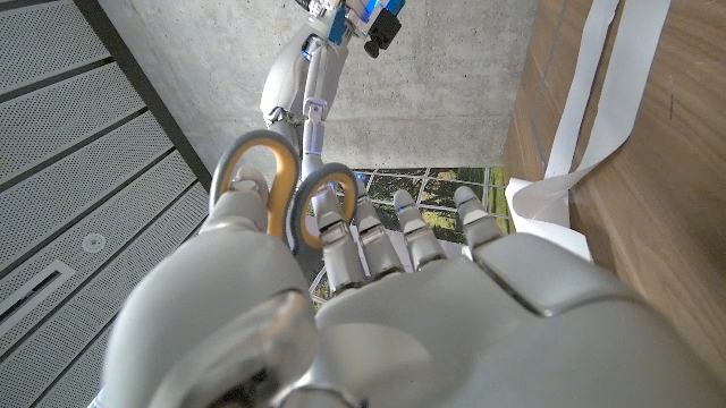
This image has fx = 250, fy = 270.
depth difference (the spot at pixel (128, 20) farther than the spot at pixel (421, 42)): 0.271 m.
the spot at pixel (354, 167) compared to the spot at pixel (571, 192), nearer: The spot at pixel (571, 192).
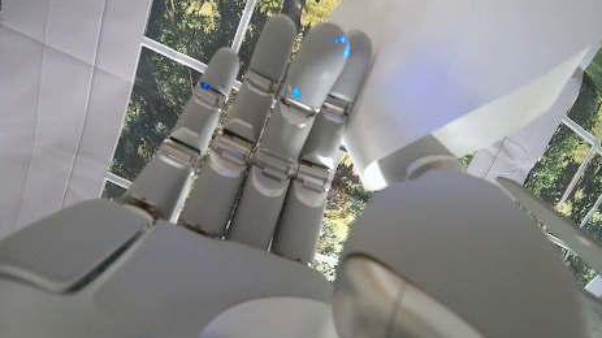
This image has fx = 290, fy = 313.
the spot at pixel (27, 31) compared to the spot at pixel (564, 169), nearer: The spot at pixel (27, 31).
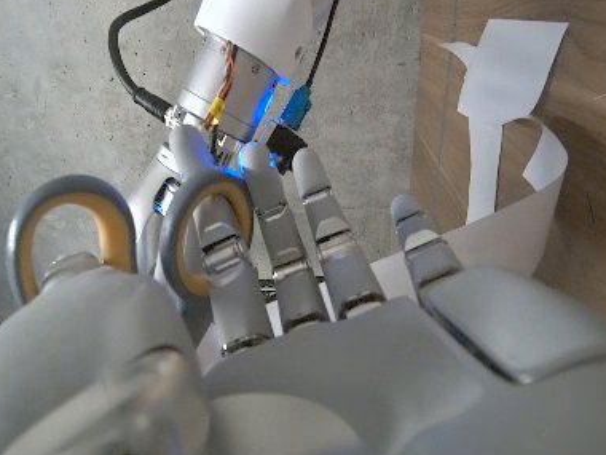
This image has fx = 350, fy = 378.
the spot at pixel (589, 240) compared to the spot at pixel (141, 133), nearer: The spot at pixel (589, 240).
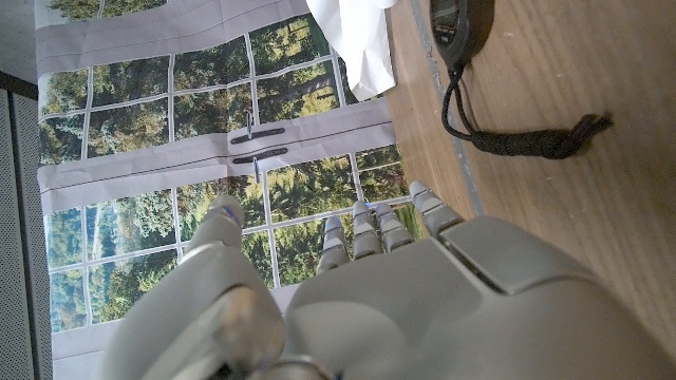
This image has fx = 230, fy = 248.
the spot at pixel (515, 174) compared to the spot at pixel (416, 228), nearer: The spot at pixel (515, 174).
